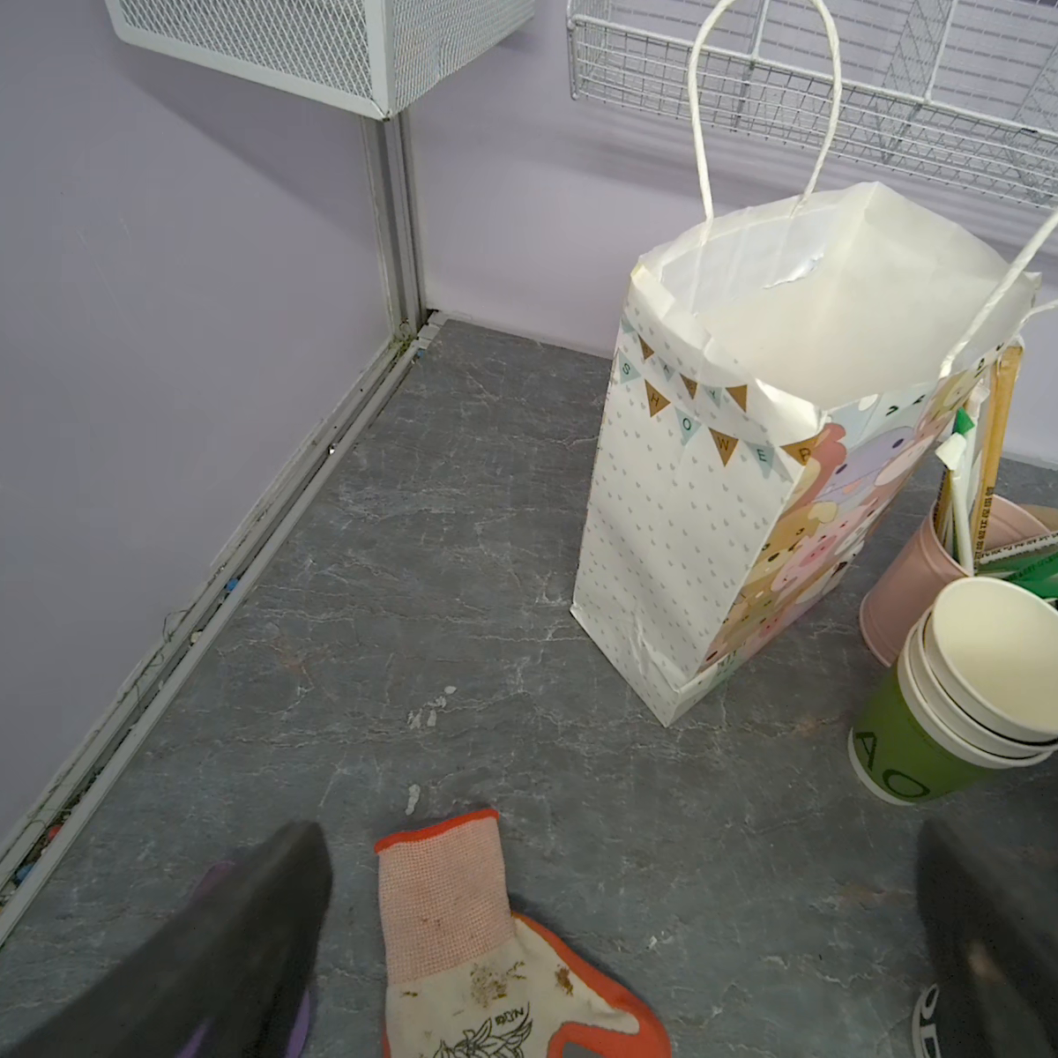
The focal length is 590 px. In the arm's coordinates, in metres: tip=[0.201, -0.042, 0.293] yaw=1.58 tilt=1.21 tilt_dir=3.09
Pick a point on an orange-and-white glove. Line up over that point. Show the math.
Orange-and-white glove: at (488, 986)
Where the gripper would land: (520, 1017)
Offset right in the image ≈ -0.016 m
Offset up in the image ≈ 0.011 m
Image right, in the arm's axes = (cos(yaw), sin(yaw)) = (cos(1.58), sin(1.58)) = (-0.009, 1.000)
Image up, in the arm's axes = (-sin(yaw), cos(yaw)) = (-1.000, -0.009)
Move = offset right · image right + offset up · image up = -0.016 · (-0.009, 1.000) + 0.011 · (-1.000, -0.009) = (-0.011, -0.016) m
New position = tip + move = (0.201, -0.042) + (-0.011, -0.016) = (0.190, -0.058) m
Distance to move = √((-0.011)² + (-0.016)²) = 0.019 m
Already lined up (within 0.02 m)? 0.019 < 0.02, so yes
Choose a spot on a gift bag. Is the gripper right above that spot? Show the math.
Gift bag: at (818, 321)
Where the gripper would land: (520, 1017)
Offset right in the image ≈ 0.169 m
Offset up in the image ≈ 0.358 m
Image right, in the arm's axes = (cos(yaw), sin(yaw)) = (cos(1.58), sin(1.58)) = (-0.009, 1.000)
Image up, in the arm's axes = (-sin(yaw), cos(yaw)) = (-1.000, -0.009)
Move = offset right · image right + offset up · image up = 0.169 · (-0.009, 1.000) + 0.358 · (-1.000, -0.009) = (-0.360, 0.166) m
New position = tip + move = (0.201, -0.042) + (-0.360, 0.166) = (-0.159, 0.124) m
Distance to move = √((-0.360)² + 0.166²) = 0.396 m
Lined up (within 0.02 m)? 0.396 ≥ 0.02, so no
